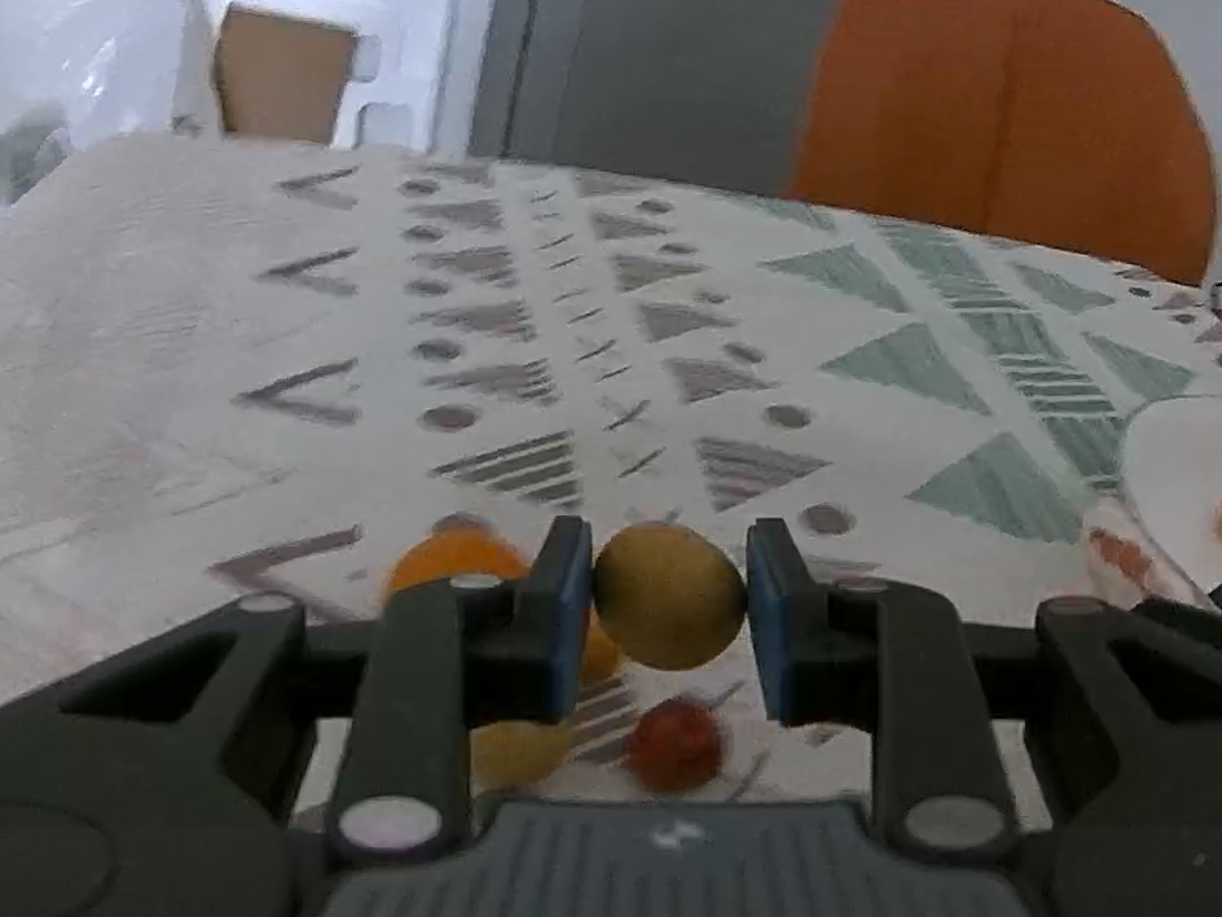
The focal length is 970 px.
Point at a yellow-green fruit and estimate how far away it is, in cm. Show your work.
Location: (672, 602)
Endpoints: (619, 534), (716, 656)
Size in pixels = sqrt((716 - 619)^2 + (656 - 534)^2) = 156 px
Actual size ≈ 2.2 cm
Distance from the camera = focal length * actual size / size in pixels = 970 * 2.2 / 156 = 13.7 cm
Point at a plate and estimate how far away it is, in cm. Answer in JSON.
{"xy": [1190, 451], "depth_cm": 37.8}
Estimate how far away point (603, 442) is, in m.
0.33
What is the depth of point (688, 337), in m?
0.40
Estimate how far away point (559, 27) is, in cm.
165.9
